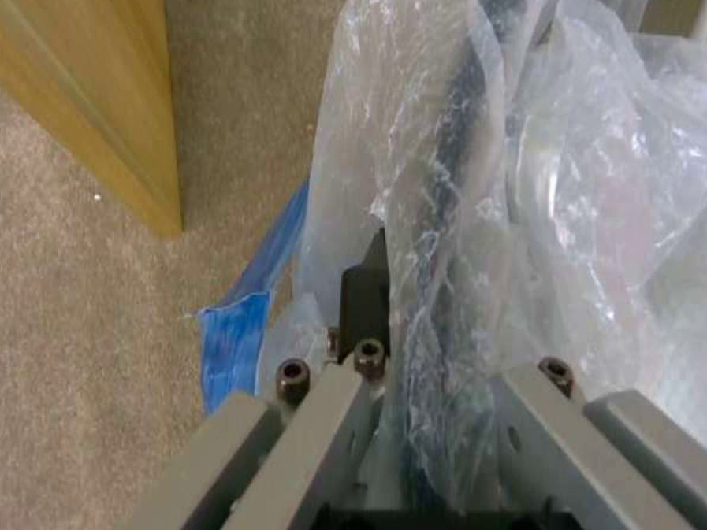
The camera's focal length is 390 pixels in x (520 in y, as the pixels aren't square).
Input: How much depth separates pixel (135,69) from pixel (65,361) in cm? Roughly is fine. Digits only.
Output: 6
Input: How much depth separates pixel (137,195) from pixel (153,54) in cm? Roughly is fine. Digits only.
Output: 5
Input: Estimate the true distance between pixel (187,298) and pixel (163,390). Answer in cm. Roughly is fine. Digits only.
Output: 7
Input: i need the depth for pixel (163,390)
Answer in cm. Roughly is fine. Digits only.
Output: 37
